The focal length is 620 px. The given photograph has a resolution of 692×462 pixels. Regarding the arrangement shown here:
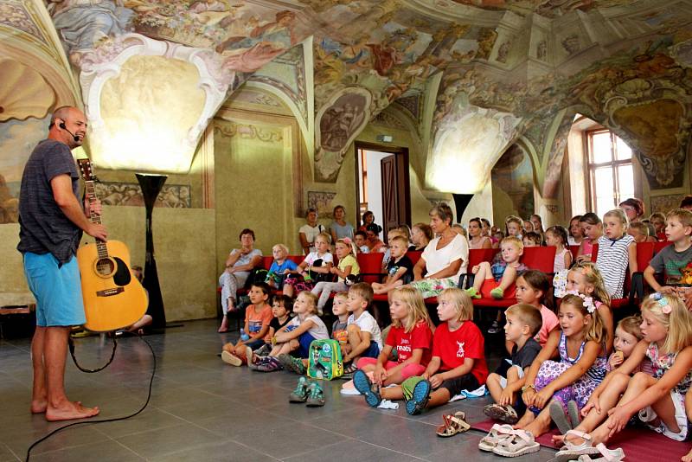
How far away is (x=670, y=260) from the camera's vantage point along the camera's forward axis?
5156 millimetres

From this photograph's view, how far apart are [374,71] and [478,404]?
9468 mm

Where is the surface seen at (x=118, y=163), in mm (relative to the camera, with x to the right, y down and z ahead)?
(-3948, -1166, 10820)

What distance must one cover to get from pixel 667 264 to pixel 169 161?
8.77m

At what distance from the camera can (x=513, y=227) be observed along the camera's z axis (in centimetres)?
944

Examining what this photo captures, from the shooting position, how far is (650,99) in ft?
51.2

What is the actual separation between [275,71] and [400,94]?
302cm

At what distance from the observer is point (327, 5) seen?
10.5m

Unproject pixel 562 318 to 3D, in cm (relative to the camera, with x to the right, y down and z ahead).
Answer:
(140, 57, 402)

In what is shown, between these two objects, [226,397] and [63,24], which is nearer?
[226,397]

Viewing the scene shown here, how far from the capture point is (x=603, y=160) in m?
21.2

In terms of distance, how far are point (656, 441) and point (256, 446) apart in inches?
89.0

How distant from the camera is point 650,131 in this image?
16.1 metres

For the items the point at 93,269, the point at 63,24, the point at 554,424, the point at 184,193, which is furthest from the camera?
the point at 184,193

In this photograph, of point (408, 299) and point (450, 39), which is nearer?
point (408, 299)

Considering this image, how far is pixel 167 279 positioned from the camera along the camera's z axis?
1146 cm

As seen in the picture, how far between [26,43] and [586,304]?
31.4 ft

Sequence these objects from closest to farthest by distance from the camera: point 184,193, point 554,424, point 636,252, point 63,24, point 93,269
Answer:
point 554,424 < point 93,269 < point 636,252 < point 63,24 < point 184,193

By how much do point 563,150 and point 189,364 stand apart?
14.9 meters

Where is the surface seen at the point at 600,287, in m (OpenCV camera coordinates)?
(1.80, 0.40, 4.41)

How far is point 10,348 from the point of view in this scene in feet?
27.0

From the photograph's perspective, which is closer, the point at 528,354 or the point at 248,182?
the point at 528,354

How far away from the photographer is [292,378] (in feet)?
18.7
